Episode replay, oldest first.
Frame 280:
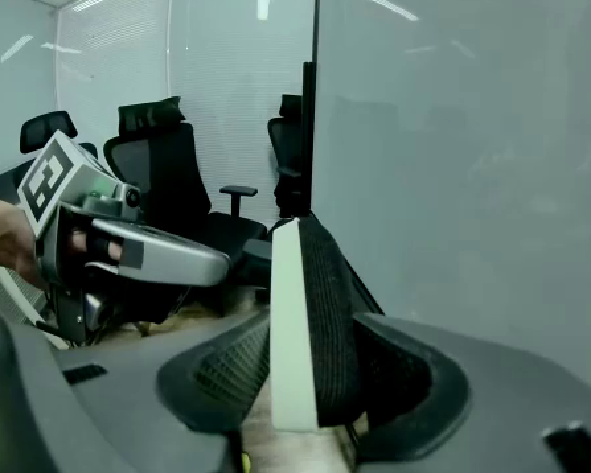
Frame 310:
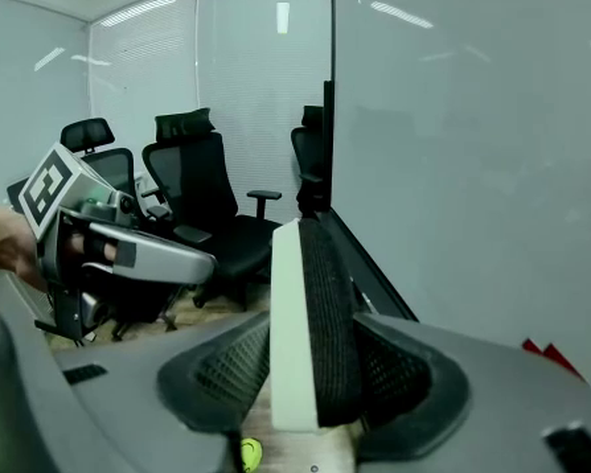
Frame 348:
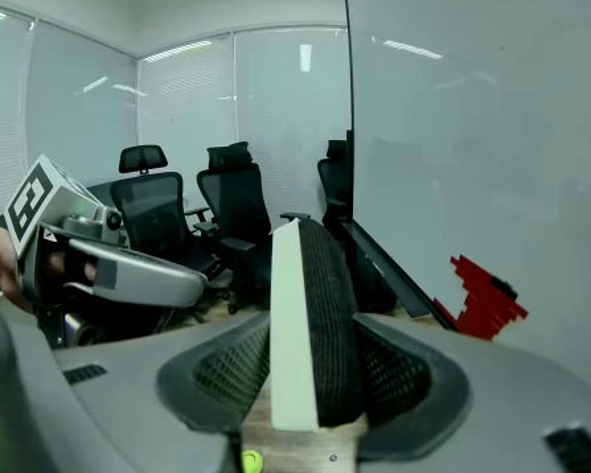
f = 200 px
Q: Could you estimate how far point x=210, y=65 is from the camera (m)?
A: 1.175
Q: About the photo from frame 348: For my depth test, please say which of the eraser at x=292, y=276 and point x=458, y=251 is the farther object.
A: point x=458, y=251
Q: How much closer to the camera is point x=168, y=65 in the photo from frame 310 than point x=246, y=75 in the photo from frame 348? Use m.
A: 0.297
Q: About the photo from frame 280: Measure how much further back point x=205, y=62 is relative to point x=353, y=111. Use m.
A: 0.668
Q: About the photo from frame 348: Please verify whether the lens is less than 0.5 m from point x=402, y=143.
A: yes
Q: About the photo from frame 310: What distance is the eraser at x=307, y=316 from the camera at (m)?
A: 0.092
